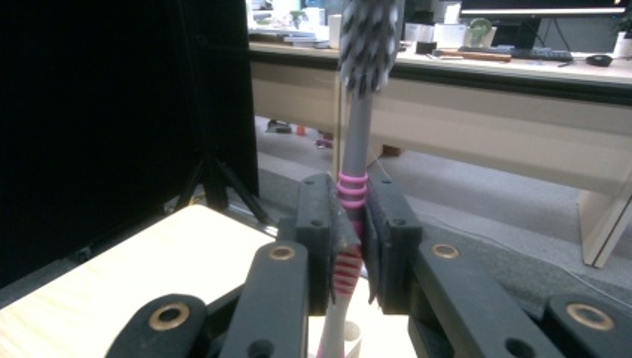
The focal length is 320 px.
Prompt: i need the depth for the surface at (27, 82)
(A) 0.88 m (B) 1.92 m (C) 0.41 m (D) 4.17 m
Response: A

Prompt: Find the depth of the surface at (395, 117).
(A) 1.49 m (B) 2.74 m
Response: A

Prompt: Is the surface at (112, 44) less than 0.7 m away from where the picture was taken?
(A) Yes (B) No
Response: B

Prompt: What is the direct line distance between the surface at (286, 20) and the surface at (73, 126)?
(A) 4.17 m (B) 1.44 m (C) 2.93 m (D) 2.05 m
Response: B

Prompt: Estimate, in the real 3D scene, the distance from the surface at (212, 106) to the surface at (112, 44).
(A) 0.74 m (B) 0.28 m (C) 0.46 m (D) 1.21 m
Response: C

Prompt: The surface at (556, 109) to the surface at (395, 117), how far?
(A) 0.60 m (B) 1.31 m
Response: A

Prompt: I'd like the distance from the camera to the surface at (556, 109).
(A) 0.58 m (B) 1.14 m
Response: B

